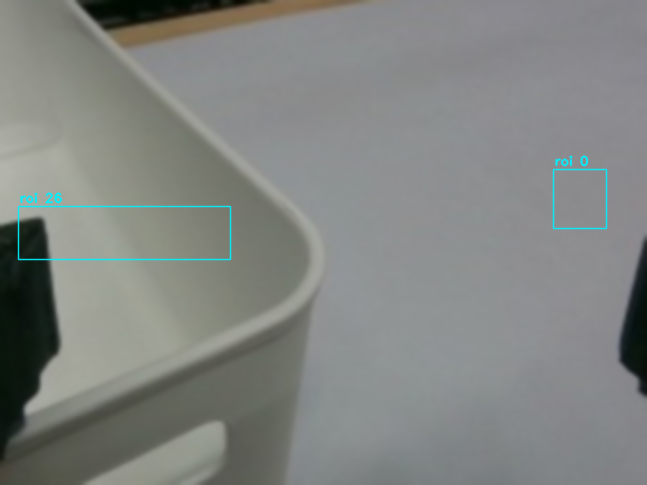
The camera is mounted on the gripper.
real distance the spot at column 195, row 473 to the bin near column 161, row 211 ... 9.9 cm
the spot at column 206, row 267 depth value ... 17.0 cm
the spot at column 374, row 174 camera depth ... 31.2 cm
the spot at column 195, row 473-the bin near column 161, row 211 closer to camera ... The spot at column 195, row 473
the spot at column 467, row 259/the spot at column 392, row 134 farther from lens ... The spot at column 392, row 134
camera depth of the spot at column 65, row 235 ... 25.4 cm
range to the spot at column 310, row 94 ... 38.1 cm
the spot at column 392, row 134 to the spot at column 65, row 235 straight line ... 19.3 cm
